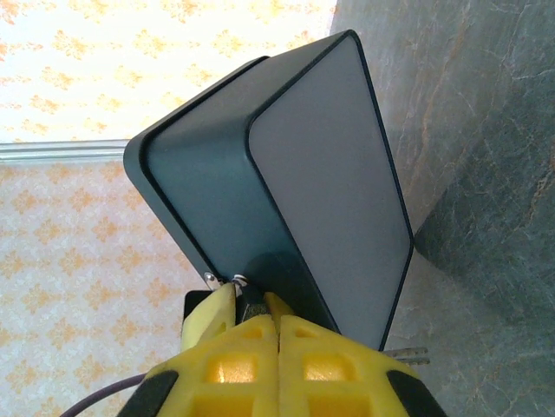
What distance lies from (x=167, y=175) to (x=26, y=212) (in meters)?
0.796

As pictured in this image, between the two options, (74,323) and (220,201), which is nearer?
(220,201)

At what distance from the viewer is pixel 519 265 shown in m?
0.158

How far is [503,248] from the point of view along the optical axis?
0.553 ft

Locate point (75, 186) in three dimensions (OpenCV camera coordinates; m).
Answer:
(-0.473, -0.044, 0.773)

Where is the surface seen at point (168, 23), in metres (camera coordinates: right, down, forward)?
(-0.169, -0.274, 0.506)

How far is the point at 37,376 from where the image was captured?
643mm

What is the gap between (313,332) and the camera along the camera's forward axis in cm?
8.0

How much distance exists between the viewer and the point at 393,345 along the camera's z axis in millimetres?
318

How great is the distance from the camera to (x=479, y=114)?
0.182 m

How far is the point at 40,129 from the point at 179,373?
84.6 centimetres

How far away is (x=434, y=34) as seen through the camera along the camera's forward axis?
22.3 cm

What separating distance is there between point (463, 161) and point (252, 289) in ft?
0.475

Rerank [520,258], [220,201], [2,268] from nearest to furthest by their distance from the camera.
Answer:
[220,201]
[520,258]
[2,268]

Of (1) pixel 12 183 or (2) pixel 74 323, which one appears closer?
(2) pixel 74 323

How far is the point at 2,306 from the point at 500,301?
0.862 metres

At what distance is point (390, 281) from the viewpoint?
0.216 m

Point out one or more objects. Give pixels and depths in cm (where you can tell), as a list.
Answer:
- padlock [192,300]
- key [238,280]
- blue painted tin [286,174]: 12.8 cm
